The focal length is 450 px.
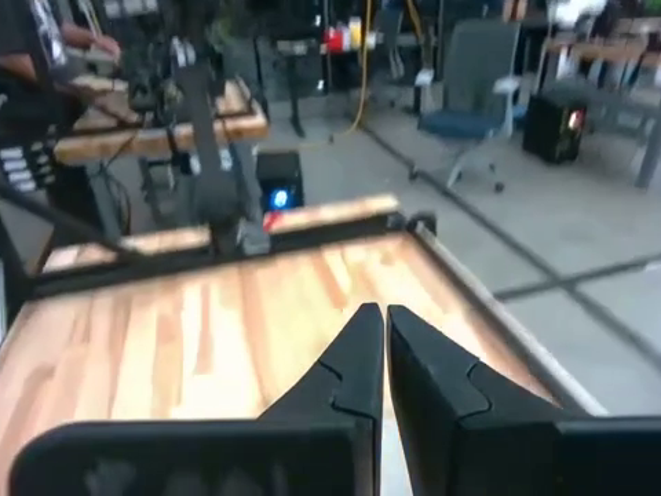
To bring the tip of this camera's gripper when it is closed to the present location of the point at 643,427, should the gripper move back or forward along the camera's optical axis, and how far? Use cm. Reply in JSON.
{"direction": "back", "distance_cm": 7.4}

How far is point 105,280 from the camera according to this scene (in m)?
0.834

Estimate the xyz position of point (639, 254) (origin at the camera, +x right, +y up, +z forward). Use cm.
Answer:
(167.7, -3.3, 233.9)

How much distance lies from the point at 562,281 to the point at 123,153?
80.36 inches

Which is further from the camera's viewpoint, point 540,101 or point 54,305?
point 540,101

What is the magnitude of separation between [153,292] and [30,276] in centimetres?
22.4

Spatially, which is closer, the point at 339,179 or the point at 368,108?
the point at 339,179

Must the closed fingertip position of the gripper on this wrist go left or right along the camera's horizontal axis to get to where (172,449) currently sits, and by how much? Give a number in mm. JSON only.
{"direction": "left", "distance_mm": 28}

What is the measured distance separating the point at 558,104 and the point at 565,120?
0.135m

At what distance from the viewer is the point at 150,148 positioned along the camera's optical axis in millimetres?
1683

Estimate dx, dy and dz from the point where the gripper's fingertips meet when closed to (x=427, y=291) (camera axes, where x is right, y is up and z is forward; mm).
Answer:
(152, -57, 659)

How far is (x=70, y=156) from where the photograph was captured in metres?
1.639

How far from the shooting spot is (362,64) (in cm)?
459.1

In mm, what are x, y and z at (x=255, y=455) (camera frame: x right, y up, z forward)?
(-6, -16, 36)

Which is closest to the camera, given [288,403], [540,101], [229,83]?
[288,403]

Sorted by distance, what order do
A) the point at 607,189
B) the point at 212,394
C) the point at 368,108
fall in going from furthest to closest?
the point at 368,108 → the point at 607,189 → the point at 212,394

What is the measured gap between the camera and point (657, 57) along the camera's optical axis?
2.842 meters

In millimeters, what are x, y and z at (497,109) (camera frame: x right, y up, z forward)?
(1162, 961, 3047)

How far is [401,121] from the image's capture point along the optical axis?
15.444ft

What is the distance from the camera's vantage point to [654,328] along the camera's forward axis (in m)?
1.846

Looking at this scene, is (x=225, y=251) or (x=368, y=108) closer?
(x=225, y=251)

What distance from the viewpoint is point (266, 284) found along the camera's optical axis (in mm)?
817

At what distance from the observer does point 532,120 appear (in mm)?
3561

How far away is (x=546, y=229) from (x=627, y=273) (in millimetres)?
540

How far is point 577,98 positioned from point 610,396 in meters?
2.569

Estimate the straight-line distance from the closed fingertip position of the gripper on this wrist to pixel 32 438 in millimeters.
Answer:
626

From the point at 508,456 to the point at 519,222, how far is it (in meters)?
2.916
